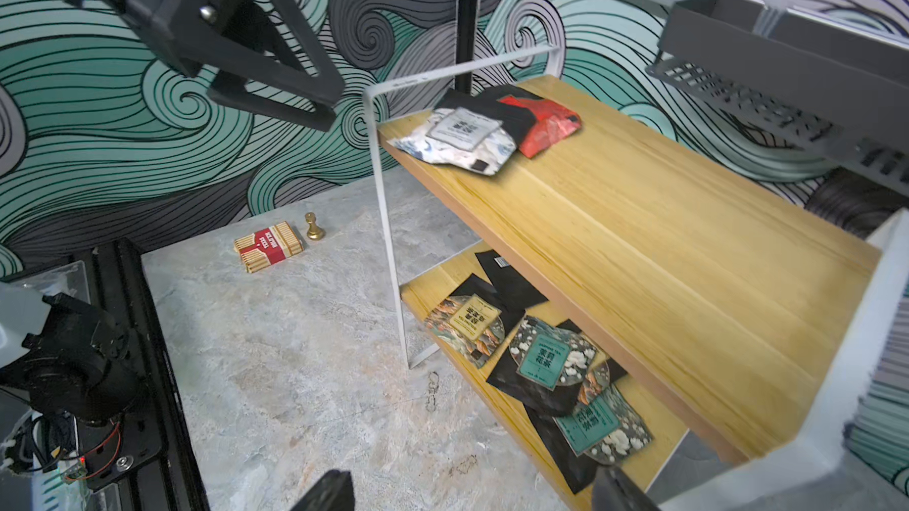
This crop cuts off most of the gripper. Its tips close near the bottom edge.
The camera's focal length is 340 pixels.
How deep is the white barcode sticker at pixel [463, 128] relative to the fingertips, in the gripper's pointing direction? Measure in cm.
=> Roughly 20.0 cm.
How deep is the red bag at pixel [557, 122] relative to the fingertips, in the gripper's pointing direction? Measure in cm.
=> Roughly 22.3 cm.
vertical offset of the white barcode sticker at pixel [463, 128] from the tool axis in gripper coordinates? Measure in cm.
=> Up: 7.7 cm.
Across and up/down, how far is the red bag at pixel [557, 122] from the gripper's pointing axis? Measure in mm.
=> Right: 66 mm / up: 80 mm.
